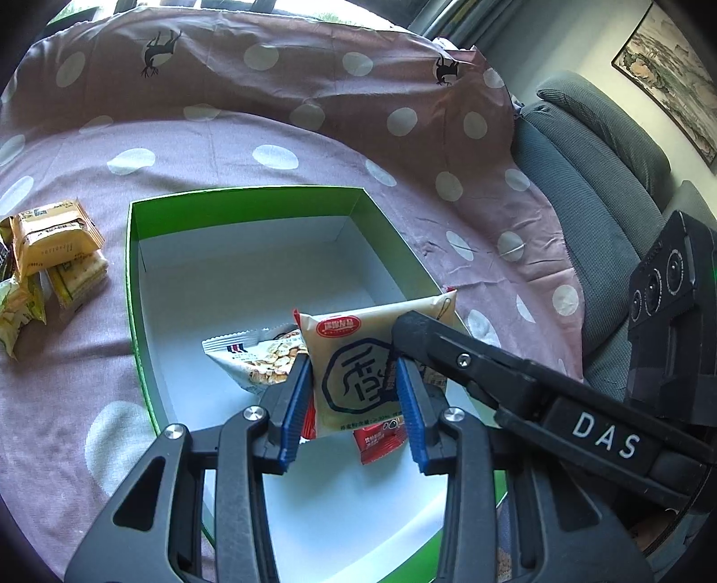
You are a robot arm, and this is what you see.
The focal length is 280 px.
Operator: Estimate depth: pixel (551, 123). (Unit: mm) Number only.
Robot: 596
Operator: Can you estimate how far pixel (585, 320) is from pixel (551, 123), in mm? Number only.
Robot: 628
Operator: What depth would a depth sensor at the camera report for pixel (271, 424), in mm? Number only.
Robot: 71
